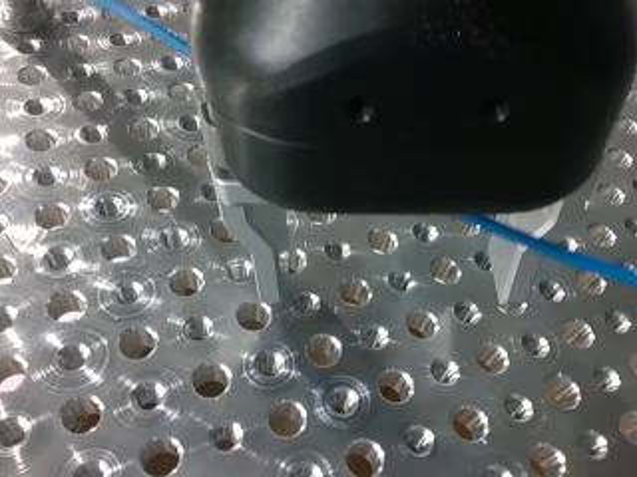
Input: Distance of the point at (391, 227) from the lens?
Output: 17.9 cm
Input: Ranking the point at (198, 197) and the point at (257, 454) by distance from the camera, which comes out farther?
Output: The point at (198, 197)
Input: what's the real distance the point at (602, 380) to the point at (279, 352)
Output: 8.7 cm
